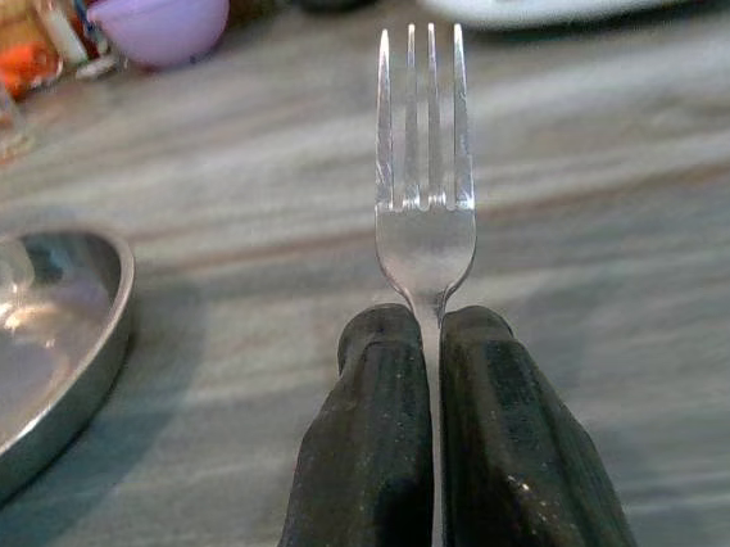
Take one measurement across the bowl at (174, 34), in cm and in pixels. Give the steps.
Actual span: about 10.2 cm
Opposite edges: (105, 34), (221, 34)
Span in pixels = 221 - 105 = 116 px
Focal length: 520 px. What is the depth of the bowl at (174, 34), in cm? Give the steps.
Distance from the camera = focal length * actual span / span in pixels = 520 * 10.2 / 116 = 45.7 cm
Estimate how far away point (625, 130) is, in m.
0.22
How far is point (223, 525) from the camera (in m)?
0.13
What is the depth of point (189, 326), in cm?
19.1
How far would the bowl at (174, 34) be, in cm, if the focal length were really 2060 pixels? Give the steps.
Distance from the camera = focal length * actual span / span in pixels = 2060 * 10.2 / 116 = 181.1 cm
